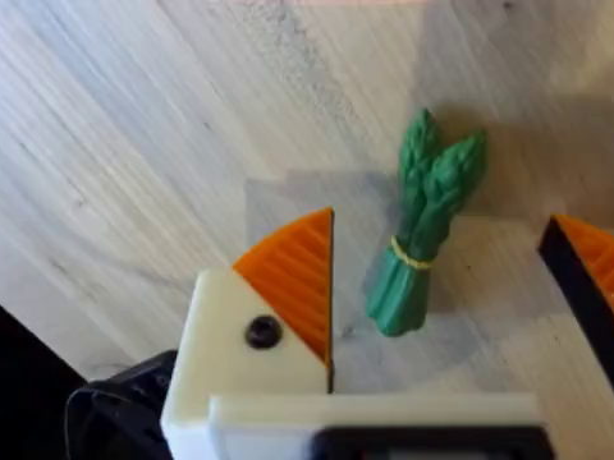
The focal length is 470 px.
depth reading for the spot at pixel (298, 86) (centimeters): 18.6
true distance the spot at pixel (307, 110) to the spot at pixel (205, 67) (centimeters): 4.4
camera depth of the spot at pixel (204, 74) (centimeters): 18.9
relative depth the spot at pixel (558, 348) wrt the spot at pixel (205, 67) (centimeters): 3.0
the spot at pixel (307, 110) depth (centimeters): 18.9
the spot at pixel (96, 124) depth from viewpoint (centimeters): 20.3
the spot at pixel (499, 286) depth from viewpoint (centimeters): 20.9
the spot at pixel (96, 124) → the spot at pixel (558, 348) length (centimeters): 23.4
